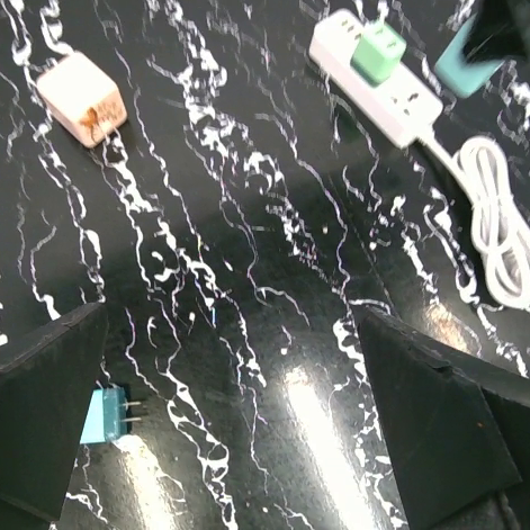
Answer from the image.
<question>With pixel x growing to the right, is the x of the teal cube-like block at (378, 54) minus the x of the teal charger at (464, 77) negative or positive?</question>
<answer>negative</answer>
<question>To tow the teal cube-like block at (378, 54) farther from the teal charger, which way should the robot drag it, left or right?</question>
<answer>left</answer>
<question>Is nudging the white power strip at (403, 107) to the right in the camera frame the way to close the gap between it and the gripper?</question>
<answer>no</answer>
